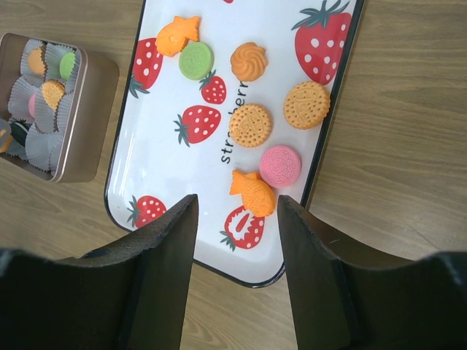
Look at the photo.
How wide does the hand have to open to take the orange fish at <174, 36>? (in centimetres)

about 3.3 centimetres

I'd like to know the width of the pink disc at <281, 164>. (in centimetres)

about 4.3 centimetres

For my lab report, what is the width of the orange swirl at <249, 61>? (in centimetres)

about 3.9 centimetres

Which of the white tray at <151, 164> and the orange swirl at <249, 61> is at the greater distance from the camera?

the white tray

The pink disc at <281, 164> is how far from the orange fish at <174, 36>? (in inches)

about 8.0 inches

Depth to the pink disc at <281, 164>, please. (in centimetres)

about 29.5 centimetres

